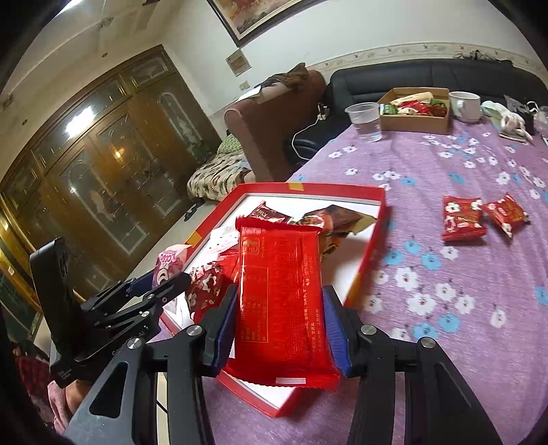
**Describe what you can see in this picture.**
A black gripper is holding a red packet over a red and white box of other packets, on a table with a purple floral cloth in a room with a dark sofa and wooden doors.

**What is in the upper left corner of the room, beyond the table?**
Brown wooden doors with panels

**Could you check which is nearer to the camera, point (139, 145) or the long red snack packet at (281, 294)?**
The long red snack packet at (281, 294).

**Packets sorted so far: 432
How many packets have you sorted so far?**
432 packets

